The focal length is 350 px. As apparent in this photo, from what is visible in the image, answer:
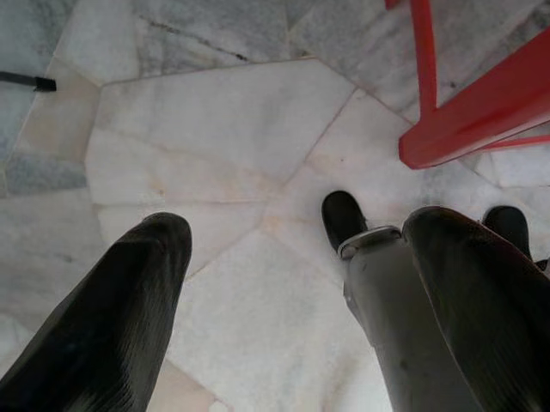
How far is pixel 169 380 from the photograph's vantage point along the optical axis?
2.222ft

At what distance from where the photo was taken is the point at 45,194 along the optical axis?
686mm

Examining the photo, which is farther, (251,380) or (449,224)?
(251,380)

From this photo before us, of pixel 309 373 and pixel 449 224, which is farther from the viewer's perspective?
pixel 309 373

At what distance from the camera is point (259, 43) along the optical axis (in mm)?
648

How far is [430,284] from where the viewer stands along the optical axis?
0.291ft

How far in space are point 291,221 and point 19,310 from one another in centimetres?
57.3

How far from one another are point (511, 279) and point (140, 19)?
76.4cm

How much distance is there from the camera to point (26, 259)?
69.3 cm

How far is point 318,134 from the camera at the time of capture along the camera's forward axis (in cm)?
64.0

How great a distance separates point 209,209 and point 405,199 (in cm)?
36.2

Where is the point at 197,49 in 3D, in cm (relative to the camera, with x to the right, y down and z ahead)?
(-15.1, -29.4, 65.6)

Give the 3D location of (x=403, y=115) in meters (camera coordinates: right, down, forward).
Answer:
(0.226, -0.162, 0.624)

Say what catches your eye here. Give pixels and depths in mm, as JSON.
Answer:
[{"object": "floor", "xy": [215, 129], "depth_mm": 659}]

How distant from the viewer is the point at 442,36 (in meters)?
0.608

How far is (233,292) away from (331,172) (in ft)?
0.956

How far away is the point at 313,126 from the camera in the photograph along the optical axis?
0.640 m

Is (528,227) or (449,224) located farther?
(528,227)
